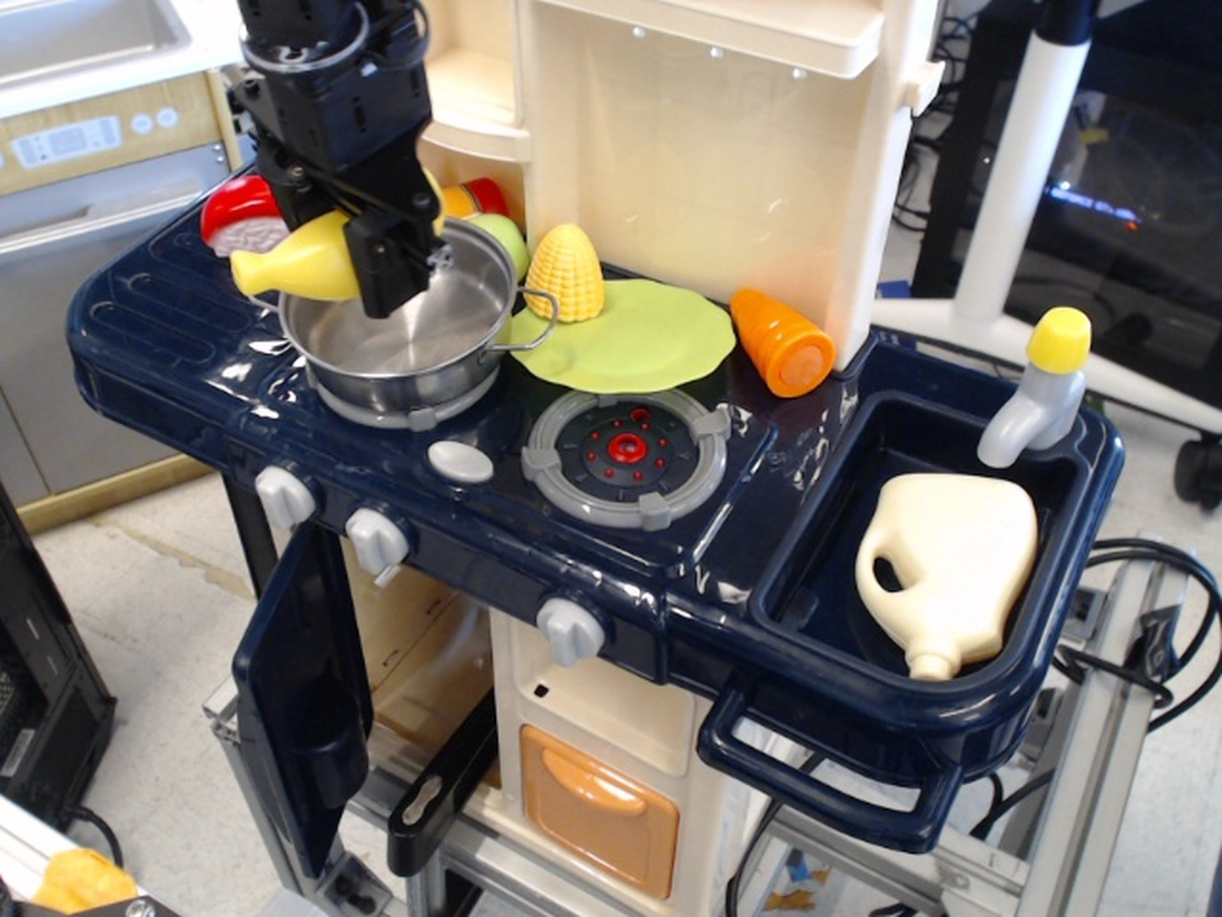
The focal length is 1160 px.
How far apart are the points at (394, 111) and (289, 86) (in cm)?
3.8
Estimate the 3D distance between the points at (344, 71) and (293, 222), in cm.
9.0
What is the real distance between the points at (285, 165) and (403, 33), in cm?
7.4
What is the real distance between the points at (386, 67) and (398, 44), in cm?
0.8
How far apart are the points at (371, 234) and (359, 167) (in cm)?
2.3
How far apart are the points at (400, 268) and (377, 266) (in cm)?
2.4
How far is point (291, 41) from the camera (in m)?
0.36
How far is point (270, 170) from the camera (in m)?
0.42
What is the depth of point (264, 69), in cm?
35.9
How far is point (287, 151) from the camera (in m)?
0.42
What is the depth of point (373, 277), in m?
0.42
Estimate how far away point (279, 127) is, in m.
0.41
